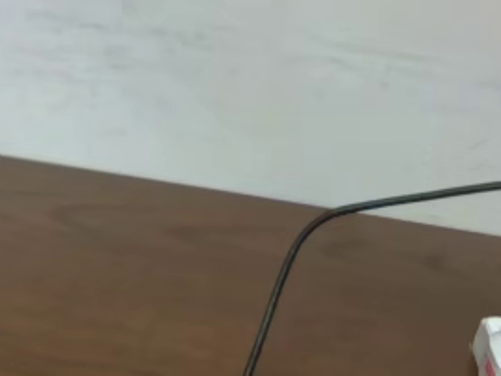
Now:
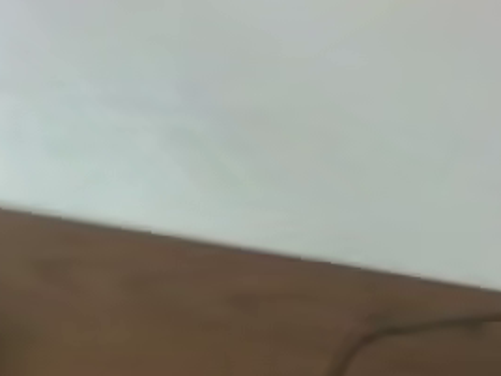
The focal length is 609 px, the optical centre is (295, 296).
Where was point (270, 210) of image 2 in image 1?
[212, 142]
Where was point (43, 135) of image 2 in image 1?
out of view
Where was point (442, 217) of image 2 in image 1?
[395, 147]
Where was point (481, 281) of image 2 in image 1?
[437, 219]
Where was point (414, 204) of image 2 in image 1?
[366, 133]
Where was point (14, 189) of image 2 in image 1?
out of view
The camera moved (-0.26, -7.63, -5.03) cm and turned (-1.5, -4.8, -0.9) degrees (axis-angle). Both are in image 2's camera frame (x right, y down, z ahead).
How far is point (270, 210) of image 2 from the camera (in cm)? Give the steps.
Match in image 1: (212, 142)
Lens distortion: small
With the camera's turn undone = (212, 142) rotated by (1.5, 4.8, 0.9) degrees = (266, 125)
Parallax in y = 125 − 210 = -85 px
Pixels from centre = 125 − 296 = -171 px
Depth = (focal length × move down − pixels from centre × move ahead) ÷ parallax = (609 × (-7.63) − (-171) × (-5.03)) ÷ (-85) = (-4646.67 − 860.13) ÷ (-85) = -5506.8 ÷ (-85) = 64.8 cm
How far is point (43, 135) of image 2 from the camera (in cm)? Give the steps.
Match in image 1: out of view, so can't triangulate
Depth ≈ 64.1 cm
